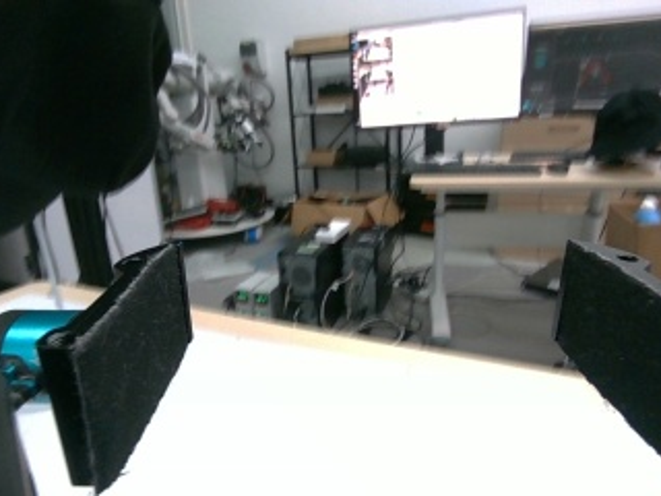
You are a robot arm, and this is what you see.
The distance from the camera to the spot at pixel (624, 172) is 4.6 ft.
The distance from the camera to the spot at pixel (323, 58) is 10.9 ft.
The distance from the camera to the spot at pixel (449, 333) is 5.5 ft.
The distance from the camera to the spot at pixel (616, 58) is 5.1 ft.
